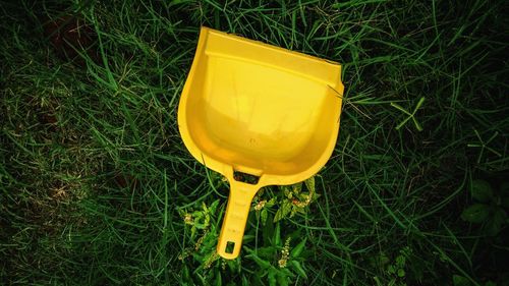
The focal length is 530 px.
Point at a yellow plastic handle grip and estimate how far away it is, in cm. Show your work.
Pixel: (235, 219)
Endpoints: (226, 259), (243, 183)
Size in the image = √((243 − 226)² + (259 − 183)²) = 78 px
Actual size ≈ 10.9 cm
Distance = focal length × actual size ÷ size in the image = 530 × 10.9 ÷ 78 = 74.1 cm
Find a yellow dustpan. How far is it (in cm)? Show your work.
Pixel: (258, 119)
Endpoints: (237, 255), (264, 44)
Size in the image = √((264 − 237)² + (255 − 44)²) = 213 px
Actual size ≈ 31.3 cm
Distance = focal length × actual size ÷ size in the image = 530 × 31.3 ÷ 213 = 77.9 cm
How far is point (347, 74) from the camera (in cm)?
81.5
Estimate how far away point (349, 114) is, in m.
0.811
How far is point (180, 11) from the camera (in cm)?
80.1
